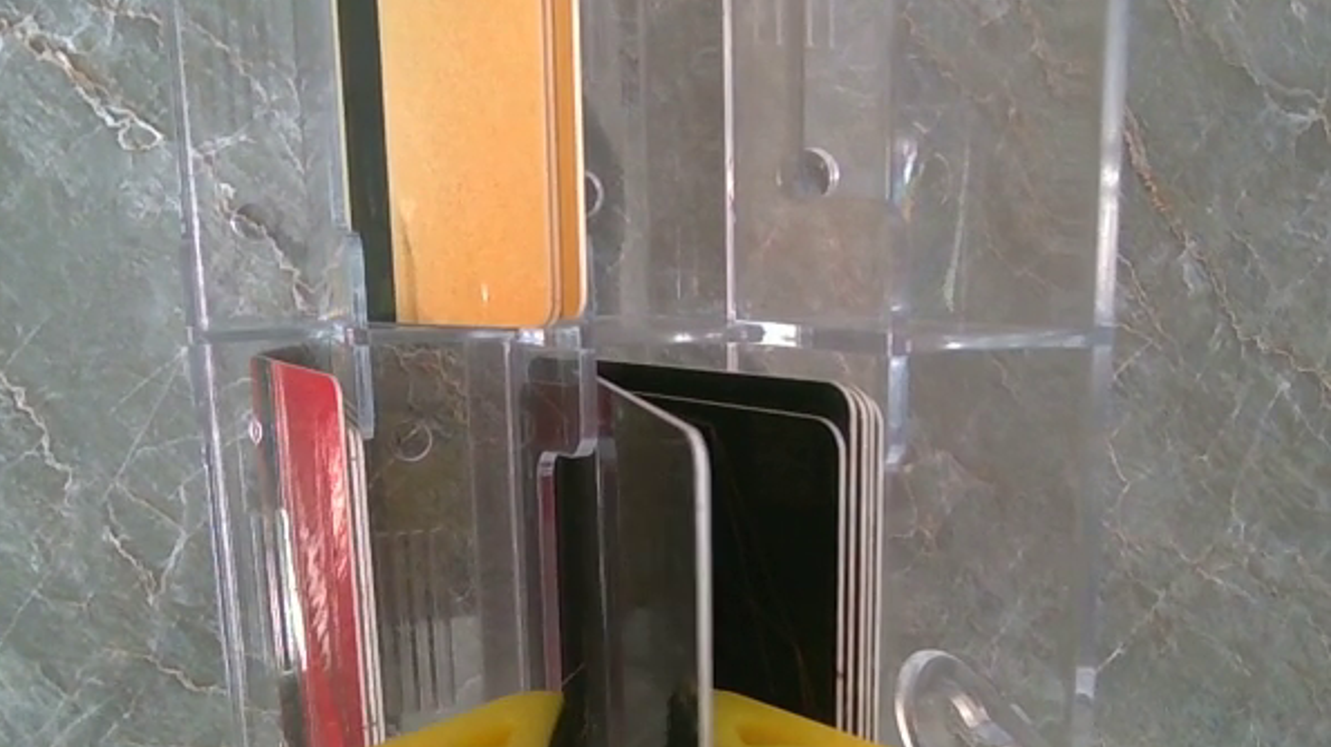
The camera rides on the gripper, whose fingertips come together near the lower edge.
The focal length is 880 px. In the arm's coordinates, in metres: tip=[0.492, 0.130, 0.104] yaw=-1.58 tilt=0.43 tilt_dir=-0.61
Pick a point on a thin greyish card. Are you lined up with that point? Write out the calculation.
Thin greyish card: at (649, 611)
Where the gripper would land: (627, 730)
Offset right in the picture ≈ 0.000 m
Offset up in the picture ≈ 0.016 m
Picture right, in the arm's axes = (cos(yaw), sin(yaw)) = (cos(-1.58), sin(-1.58)) = (-0.009, -1.000)
Picture up, in the arm's axes = (-sin(yaw), cos(yaw)) = (1.000, -0.009)
Move = offset right × picture right + offset up × picture up = 0.000 × (-0.009, -1.000) + 0.016 × (1.000, -0.009) = (0.016, 0.000) m
Goal = tip + move = (0.492, 0.130) + (0.016, 0.000) = (0.508, 0.130) m
Distance to move = √(0.016² + 0.000²) = 0.016 m
Lined up (within 0.02 m)? 0.016 < 0.02, so yes
